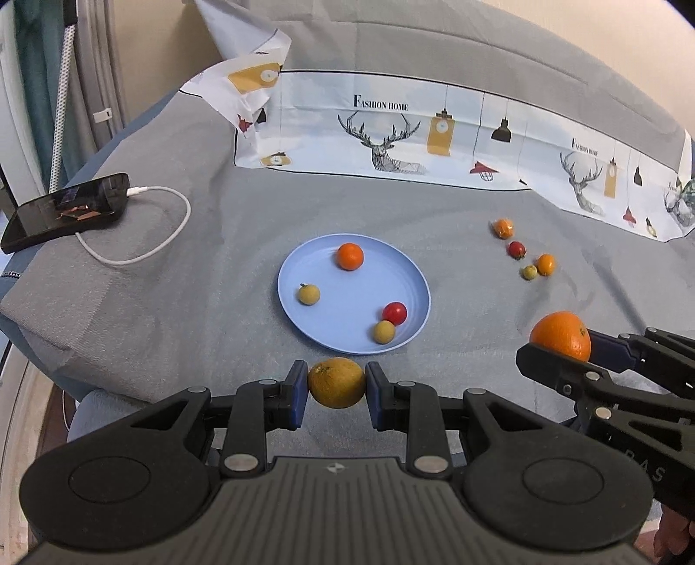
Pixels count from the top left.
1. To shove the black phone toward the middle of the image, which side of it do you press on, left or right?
left
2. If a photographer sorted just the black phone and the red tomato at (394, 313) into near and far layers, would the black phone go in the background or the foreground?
the foreground
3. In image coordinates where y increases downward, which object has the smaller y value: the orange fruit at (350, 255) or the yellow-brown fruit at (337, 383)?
the orange fruit
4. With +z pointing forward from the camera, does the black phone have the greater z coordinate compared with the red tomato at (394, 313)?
no
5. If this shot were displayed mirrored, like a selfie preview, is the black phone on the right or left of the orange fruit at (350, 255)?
right
